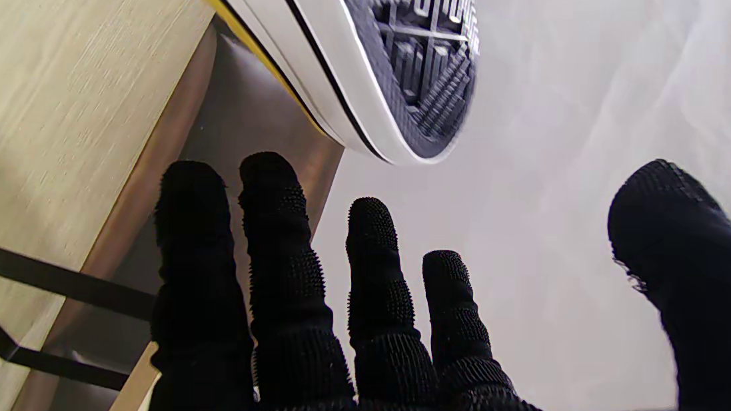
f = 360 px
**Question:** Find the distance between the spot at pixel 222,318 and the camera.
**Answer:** Roughly 8.2 centimetres from the viewpoint.

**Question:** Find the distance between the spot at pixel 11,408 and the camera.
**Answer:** Roughly 36.9 centimetres from the viewpoint.

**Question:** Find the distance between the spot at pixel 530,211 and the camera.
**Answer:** Roughly 47.7 centimetres from the viewpoint.

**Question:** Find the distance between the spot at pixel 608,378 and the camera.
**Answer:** Roughly 46.0 centimetres from the viewpoint.

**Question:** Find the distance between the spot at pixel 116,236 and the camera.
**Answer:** Roughly 40.1 centimetres from the viewpoint.

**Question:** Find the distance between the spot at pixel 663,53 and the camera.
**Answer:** Roughly 53.7 centimetres from the viewpoint.

